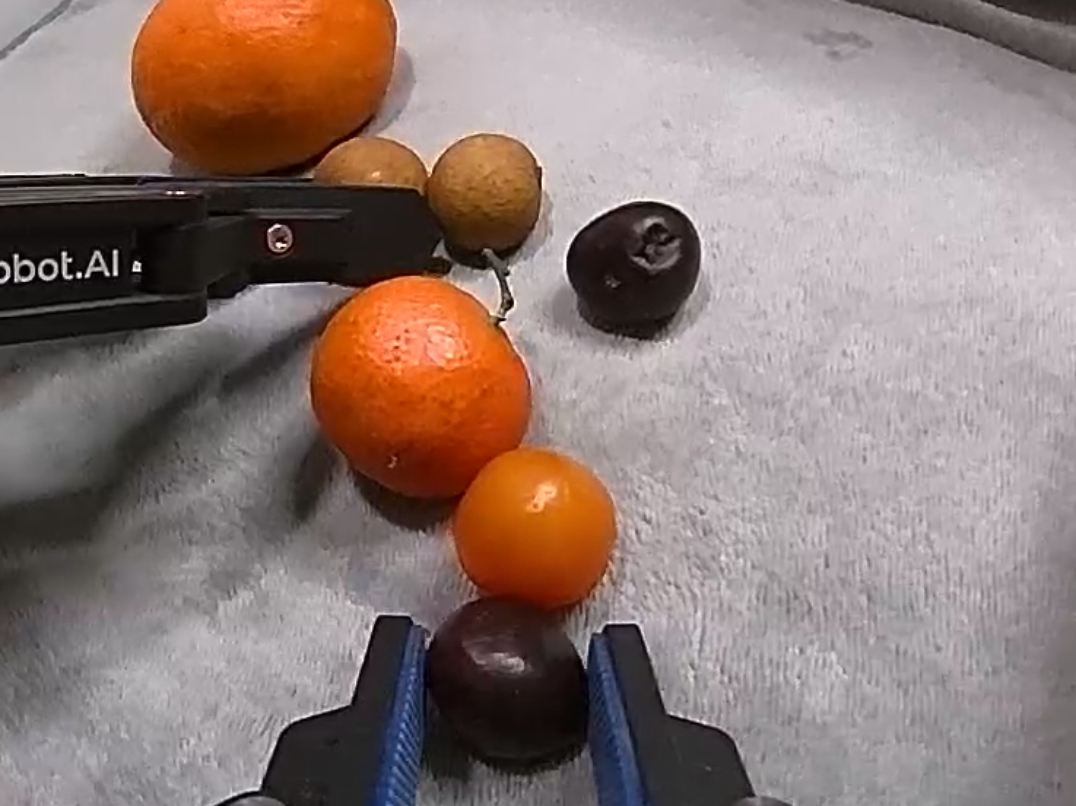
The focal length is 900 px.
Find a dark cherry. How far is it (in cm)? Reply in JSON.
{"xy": [501, 669], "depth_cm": 11.6}
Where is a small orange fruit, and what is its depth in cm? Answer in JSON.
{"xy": [533, 517], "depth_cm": 12.5}
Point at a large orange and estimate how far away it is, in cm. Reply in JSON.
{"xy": [257, 62], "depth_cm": 20.2}
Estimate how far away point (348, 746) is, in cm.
9.2
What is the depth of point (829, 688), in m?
0.12
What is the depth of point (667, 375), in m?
0.16
